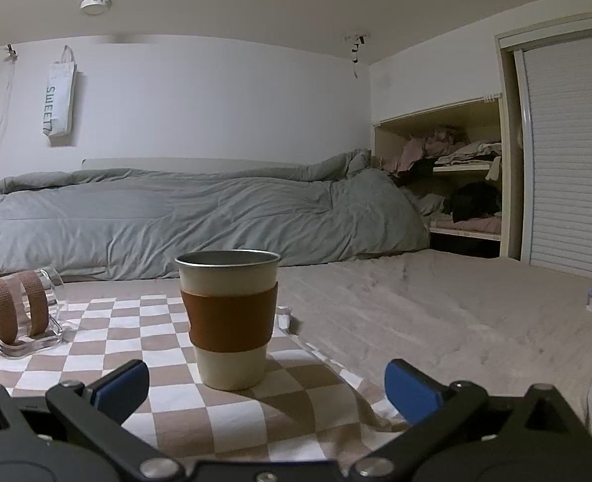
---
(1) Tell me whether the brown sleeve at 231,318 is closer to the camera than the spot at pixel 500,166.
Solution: Yes.
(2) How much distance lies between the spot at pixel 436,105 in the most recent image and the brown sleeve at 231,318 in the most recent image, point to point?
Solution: 153.0 centimeters.
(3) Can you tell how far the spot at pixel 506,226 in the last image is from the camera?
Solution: 117.3 centimeters.
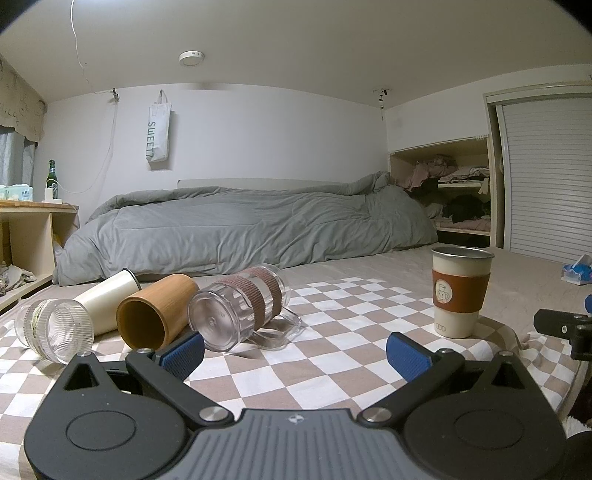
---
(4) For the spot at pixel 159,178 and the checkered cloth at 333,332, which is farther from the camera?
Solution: The spot at pixel 159,178.
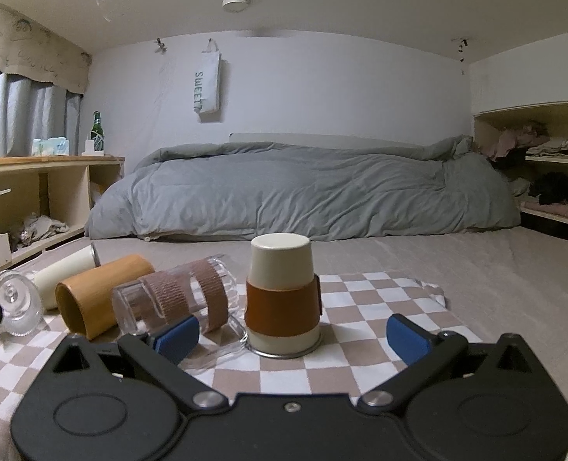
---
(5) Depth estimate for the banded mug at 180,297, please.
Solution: 24.6 centimeters.
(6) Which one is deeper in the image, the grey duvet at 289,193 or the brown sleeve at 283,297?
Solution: The grey duvet.
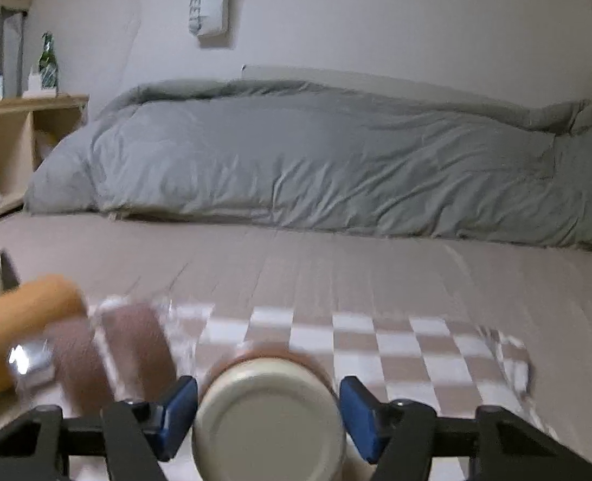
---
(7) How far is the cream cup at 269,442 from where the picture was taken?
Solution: 10.7 centimeters.
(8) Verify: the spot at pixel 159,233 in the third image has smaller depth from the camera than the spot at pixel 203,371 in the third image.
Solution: No.
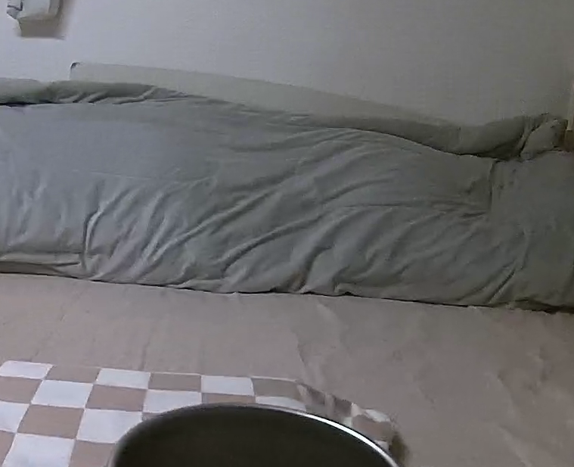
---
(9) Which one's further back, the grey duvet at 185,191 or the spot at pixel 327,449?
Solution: The grey duvet at 185,191.
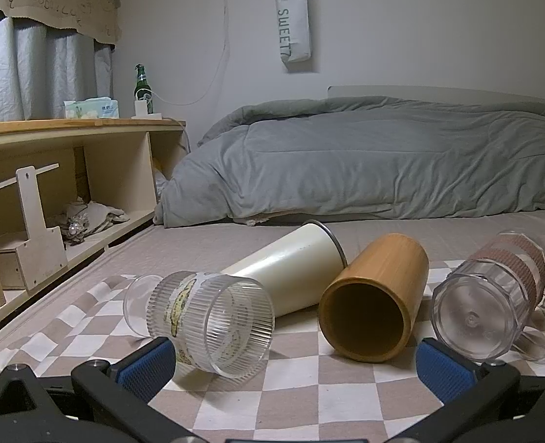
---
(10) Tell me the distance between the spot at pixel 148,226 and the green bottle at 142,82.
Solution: 65.8 centimeters.
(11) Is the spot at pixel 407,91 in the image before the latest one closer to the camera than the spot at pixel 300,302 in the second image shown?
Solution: No.
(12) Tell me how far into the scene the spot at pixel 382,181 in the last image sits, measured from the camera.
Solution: 97.9 centimeters.
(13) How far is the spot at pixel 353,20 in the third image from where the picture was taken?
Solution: 109.5 centimeters.
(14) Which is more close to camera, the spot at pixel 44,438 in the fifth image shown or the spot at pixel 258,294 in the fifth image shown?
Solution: The spot at pixel 44,438 in the fifth image shown.
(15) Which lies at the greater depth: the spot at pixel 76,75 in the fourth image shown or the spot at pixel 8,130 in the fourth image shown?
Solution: The spot at pixel 76,75 in the fourth image shown.
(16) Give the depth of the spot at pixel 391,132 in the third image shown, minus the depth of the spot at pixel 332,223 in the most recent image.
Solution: 39.9 centimeters.
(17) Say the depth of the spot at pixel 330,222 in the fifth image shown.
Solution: 109.6 centimeters.
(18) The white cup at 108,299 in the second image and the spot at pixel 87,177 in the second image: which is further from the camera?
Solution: The spot at pixel 87,177 in the second image.
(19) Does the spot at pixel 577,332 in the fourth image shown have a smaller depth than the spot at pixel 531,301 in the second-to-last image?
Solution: Yes.
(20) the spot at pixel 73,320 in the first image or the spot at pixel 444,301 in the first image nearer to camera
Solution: The spot at pixel 73,320 in the first image.
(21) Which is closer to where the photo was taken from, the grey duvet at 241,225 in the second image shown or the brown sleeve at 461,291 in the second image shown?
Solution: The brown sleeve.
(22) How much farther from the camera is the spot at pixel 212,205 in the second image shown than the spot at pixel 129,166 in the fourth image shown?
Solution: 23.5 centimeters.
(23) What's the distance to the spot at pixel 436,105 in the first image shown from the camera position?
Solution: 146.5 centimeters.
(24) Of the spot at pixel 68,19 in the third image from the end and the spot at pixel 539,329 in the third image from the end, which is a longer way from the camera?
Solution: The spot at pixel 68,19 in the third image from the end.
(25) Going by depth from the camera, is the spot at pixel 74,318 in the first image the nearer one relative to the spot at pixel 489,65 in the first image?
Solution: Yes.
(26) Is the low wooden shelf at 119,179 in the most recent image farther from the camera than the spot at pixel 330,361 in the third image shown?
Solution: Yes.
